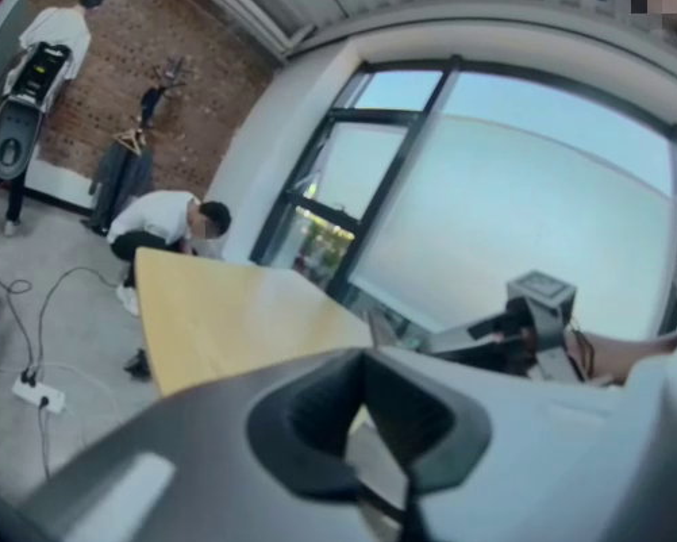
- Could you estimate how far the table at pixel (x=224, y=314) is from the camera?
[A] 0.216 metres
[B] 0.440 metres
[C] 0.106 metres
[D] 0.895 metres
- B
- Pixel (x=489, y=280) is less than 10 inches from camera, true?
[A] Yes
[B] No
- B
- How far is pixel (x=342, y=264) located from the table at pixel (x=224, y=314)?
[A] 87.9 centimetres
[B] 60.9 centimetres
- A
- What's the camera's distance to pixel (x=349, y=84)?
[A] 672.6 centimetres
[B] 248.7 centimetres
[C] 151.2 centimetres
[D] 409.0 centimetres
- C
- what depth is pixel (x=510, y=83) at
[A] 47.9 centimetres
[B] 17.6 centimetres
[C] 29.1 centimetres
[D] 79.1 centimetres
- D
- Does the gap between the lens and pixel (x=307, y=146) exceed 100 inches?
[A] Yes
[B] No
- B
